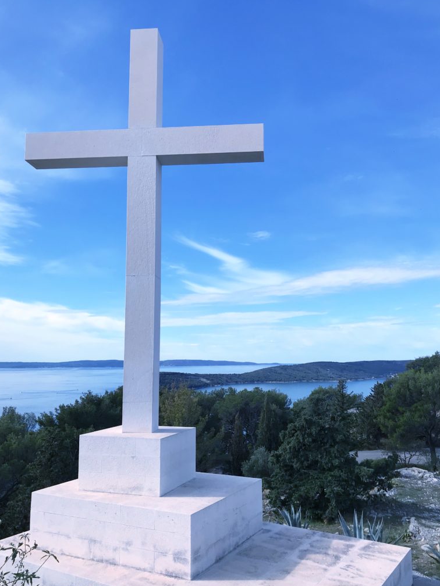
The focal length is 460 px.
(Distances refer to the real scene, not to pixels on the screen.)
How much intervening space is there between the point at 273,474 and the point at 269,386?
58.7ft

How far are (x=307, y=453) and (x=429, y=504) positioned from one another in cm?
383

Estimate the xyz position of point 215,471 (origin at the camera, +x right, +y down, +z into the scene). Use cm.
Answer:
(-19, 762, 1948)

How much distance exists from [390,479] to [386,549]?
806 centimetres

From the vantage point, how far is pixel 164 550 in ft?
12.1

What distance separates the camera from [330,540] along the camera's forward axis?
15.0ft

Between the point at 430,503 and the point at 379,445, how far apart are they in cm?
1404

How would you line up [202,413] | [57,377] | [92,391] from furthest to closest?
[57,377] > [202,413] > [92,391]

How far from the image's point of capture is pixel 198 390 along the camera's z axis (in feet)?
90.5

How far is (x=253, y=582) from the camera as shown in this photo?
359cm

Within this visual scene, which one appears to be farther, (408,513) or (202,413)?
(202,413)

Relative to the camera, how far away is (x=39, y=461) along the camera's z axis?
13969 mm

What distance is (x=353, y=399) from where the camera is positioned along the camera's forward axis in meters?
13.2

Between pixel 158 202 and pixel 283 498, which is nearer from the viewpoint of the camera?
pixel 158 202

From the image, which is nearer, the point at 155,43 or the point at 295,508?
the point at 155,43

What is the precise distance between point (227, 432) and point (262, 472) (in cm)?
810

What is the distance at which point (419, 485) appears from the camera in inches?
563

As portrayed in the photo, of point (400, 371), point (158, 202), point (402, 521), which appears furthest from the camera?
point (400, 371)

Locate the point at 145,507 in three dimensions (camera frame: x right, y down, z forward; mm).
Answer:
(-620, 1798, 3821)

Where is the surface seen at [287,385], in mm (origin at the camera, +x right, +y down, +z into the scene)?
(4695, 6444, 31942)

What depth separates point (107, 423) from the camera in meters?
17.8

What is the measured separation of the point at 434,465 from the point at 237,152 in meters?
19.2

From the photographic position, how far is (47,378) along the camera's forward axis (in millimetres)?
45405
